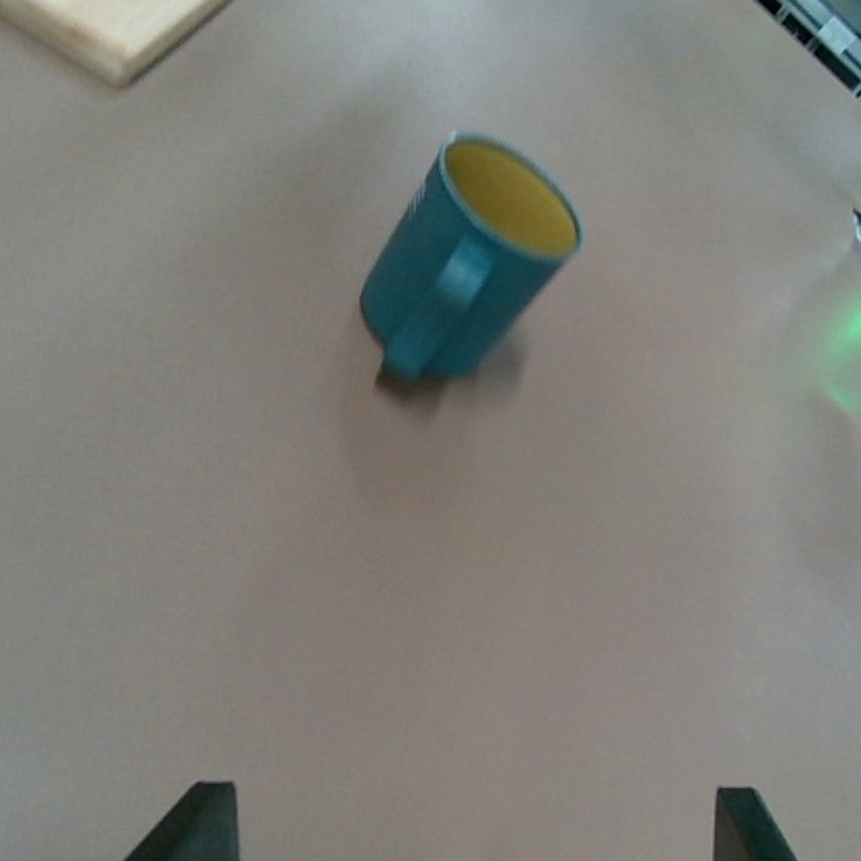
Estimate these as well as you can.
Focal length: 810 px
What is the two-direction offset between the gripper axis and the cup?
Shift it 1.0 inches left and 6.2 inches up.
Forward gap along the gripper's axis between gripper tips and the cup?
8.6 inches forward.
